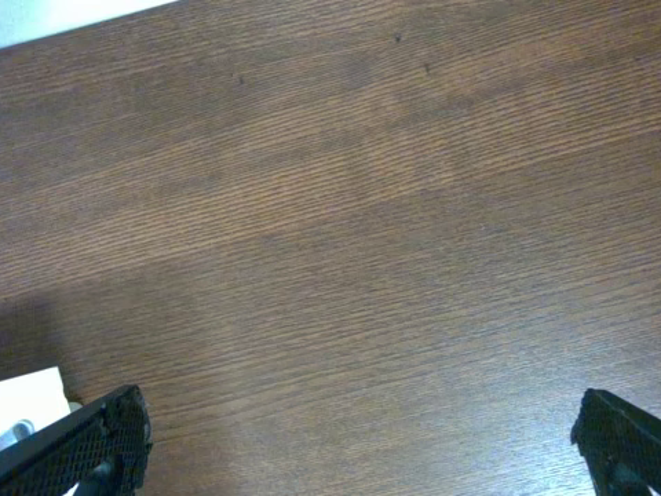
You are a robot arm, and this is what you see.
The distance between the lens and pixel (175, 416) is 272 millimeters.
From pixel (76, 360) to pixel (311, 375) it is 142 millimeters.
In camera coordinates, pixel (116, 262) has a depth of 276 millimeters.
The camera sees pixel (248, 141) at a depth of 270 millimeters.
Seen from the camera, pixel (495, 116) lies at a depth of 257 millimeters.
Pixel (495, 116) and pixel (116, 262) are 242 millimeters apart.
